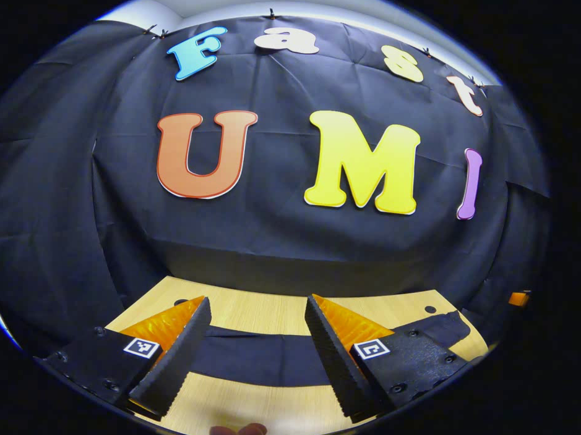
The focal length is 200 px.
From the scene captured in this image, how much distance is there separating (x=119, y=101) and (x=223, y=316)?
3.074ft

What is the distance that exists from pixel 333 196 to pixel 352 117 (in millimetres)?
270

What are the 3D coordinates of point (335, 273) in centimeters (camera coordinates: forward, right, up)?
(58.2, 14.2, -19.5)

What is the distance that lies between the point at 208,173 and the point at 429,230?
0.747 m

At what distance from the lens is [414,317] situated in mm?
507

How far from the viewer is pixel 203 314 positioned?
0.112 meters

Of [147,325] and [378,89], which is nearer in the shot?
[147,325]

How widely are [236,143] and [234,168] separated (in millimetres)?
85

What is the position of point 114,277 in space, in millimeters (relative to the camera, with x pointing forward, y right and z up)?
(522, -696, -280)

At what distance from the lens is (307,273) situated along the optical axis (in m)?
0.577

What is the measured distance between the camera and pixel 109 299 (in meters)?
0.475

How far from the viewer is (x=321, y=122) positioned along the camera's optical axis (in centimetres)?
48.5

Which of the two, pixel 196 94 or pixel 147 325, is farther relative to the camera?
pixel 196 94

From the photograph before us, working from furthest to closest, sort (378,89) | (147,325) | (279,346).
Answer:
1. (378,89)
2. (279,346)
3. (147,325)

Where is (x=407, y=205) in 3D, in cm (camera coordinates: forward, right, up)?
(53.9, 36.6, 4.3)

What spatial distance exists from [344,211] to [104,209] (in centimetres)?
81.9

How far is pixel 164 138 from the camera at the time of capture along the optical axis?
19.54 inches

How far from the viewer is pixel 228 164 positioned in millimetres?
514

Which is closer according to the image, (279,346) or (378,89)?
(279,346)

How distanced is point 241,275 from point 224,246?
0.122 metres

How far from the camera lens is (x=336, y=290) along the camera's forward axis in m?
0.612

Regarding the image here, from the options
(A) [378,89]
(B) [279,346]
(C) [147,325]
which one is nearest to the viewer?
(C) [147,325]

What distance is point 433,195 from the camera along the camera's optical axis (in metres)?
0.543
